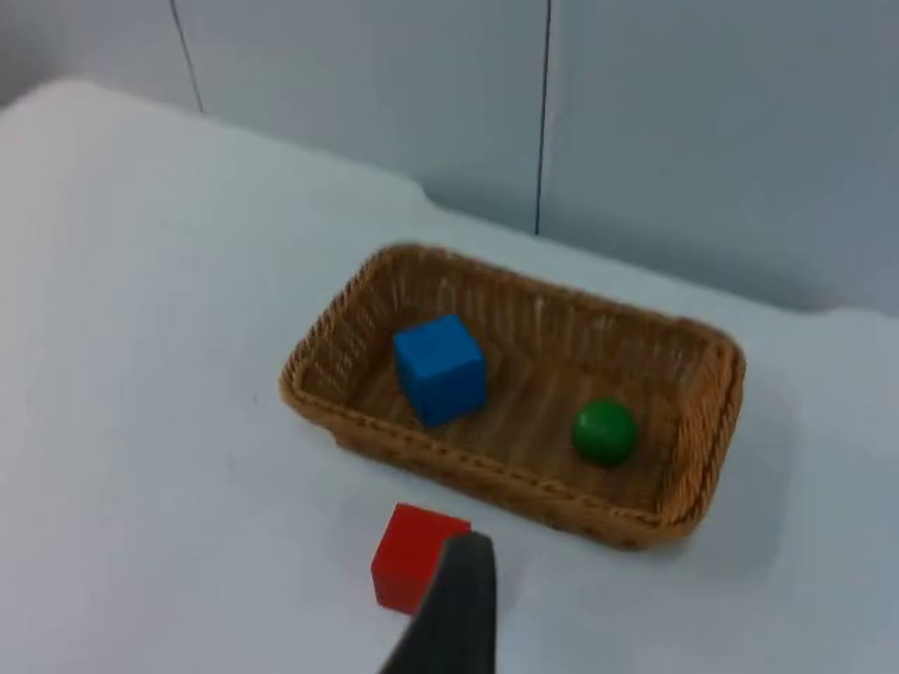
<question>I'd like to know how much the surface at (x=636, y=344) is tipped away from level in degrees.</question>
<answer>70°</answer>
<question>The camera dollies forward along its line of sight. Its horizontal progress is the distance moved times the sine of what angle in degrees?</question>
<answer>45°</answer>
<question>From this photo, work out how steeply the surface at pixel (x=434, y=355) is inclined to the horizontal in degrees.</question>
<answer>1°</answer>
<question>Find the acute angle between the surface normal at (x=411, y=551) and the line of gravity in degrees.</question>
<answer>1°</answer>
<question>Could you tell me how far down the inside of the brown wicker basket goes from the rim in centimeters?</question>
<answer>5 centimetres</answer>
